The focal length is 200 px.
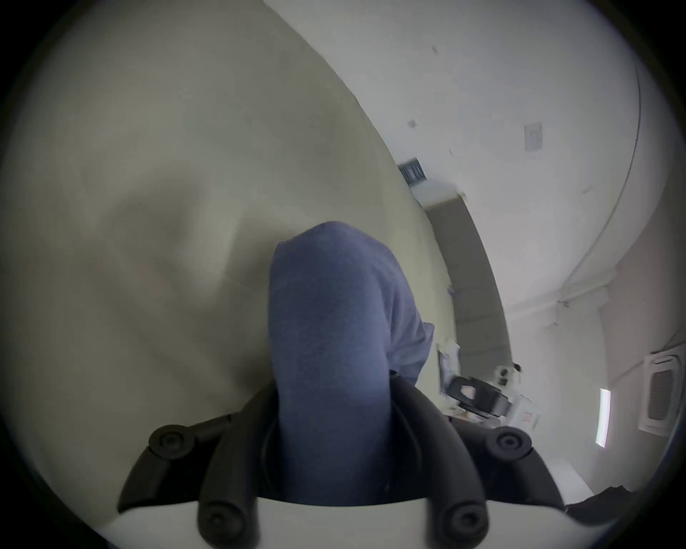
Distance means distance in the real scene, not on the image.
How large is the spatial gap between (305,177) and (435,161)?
3.952 feet

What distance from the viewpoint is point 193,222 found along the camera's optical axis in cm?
8.5

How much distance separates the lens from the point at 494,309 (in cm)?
82.5

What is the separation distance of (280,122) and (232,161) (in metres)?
0.100

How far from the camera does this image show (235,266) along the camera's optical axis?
104 millimetres

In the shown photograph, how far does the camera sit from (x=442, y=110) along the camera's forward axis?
2.420 feet

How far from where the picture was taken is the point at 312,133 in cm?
22.0

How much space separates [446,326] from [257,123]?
0.839 metres

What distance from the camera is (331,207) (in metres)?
0.213

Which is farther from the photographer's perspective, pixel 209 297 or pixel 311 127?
pixel 311 127

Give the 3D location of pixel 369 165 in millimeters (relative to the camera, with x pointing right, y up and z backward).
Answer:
(59, 247, -413)

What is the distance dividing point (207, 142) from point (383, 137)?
1102 mm

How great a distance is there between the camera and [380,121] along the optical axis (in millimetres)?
838

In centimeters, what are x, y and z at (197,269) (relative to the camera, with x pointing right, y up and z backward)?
(-7.2, 0.3, -8.4)

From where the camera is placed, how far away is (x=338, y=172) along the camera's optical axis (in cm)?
25.8

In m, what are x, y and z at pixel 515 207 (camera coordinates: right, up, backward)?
(1.421, 0.557, -1.216)

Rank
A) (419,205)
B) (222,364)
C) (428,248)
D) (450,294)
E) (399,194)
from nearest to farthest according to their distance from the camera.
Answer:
(222,364)
(399,194)
(428,248)
(450,294)
(419,205)

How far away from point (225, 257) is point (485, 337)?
107.0 cm

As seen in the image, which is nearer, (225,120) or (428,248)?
(225,120)

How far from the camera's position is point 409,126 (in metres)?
0.852

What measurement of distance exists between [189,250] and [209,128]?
0.093 metres

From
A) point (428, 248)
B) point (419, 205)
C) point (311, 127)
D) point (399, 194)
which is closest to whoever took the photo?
point (311, 127)

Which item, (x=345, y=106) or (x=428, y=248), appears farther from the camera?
(x=428, y=248)
